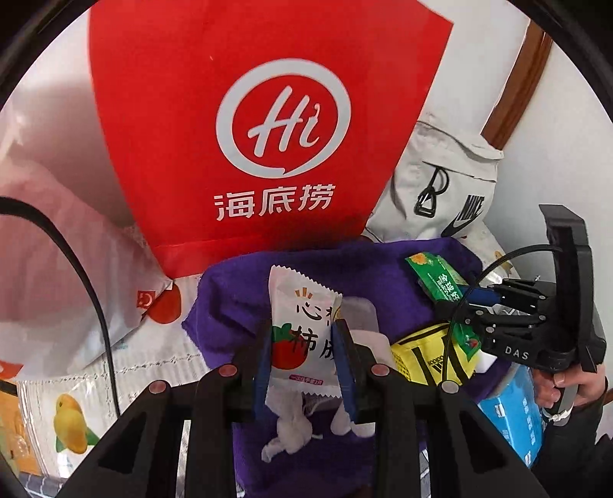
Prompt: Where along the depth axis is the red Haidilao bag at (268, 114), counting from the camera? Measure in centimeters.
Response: 11.3

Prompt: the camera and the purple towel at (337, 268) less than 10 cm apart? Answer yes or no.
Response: No

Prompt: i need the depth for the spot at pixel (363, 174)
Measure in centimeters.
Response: 18.2

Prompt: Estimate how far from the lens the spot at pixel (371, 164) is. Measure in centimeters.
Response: 17.6

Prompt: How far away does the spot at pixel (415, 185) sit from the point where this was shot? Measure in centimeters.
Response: 24.0

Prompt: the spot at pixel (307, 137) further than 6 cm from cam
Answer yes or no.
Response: Yes

